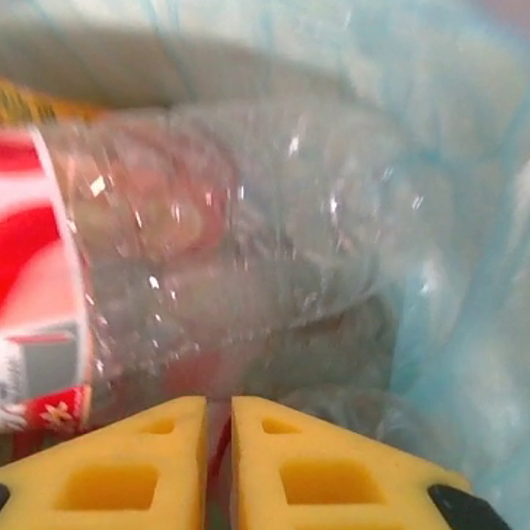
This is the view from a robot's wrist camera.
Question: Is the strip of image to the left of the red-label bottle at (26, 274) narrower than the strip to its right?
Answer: yes

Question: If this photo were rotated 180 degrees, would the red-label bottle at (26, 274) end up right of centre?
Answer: yes

